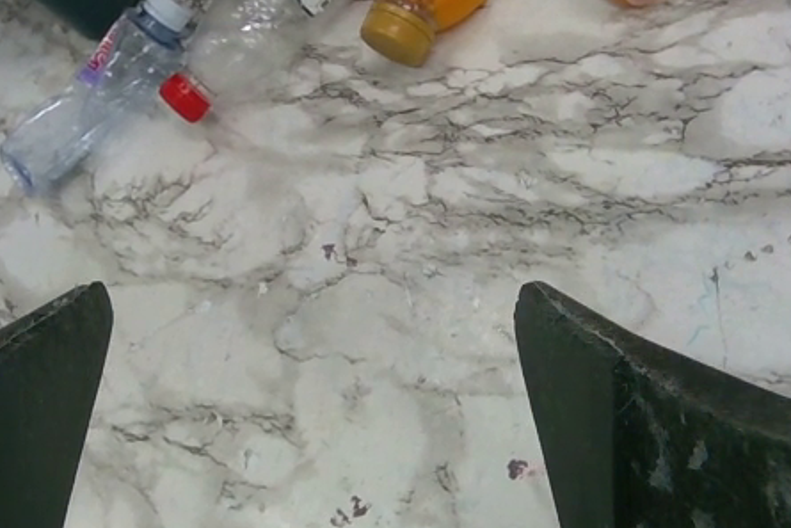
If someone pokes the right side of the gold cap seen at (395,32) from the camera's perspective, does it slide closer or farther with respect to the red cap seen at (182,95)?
Closer
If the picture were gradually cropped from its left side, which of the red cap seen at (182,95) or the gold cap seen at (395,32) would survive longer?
The gold cap
